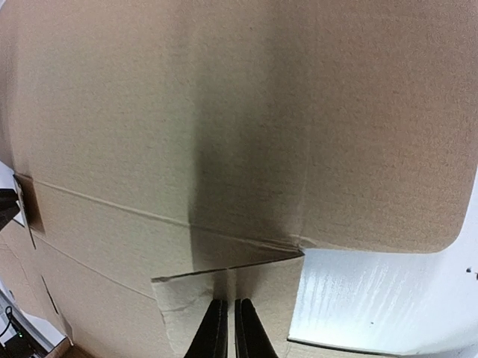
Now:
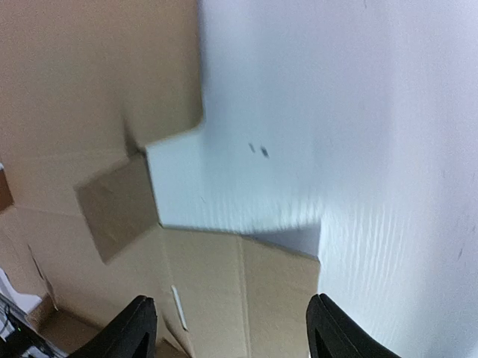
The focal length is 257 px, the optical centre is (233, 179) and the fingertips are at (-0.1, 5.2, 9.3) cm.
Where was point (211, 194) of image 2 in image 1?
[387, 320]
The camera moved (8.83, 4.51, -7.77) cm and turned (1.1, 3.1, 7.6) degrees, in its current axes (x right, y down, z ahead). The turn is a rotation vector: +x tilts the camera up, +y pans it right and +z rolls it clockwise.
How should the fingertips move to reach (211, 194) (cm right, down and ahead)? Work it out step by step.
Match in image 1: (387, 320)
Lens distortion: too large to triangulate
Estimated depth ≈ 17.2 cm
Right of the camera = (x − centre x) × depth ÷ focal length = (211 − 233) × 17.2 ÷ 257 = -1.5 cm
Down from the camera = (y − centre y) × depth ÷ focal length = (194 − 179) × 17.2 ÷ 257 = 1.0 cm
From the fingertips = (right, down, depth) − fingertips = (-1.5, 1.0, 17.2) − (-0.1, 5.2, 9.3) = (-1.4, -4.2, 7.9) cm
Between the fingers? no
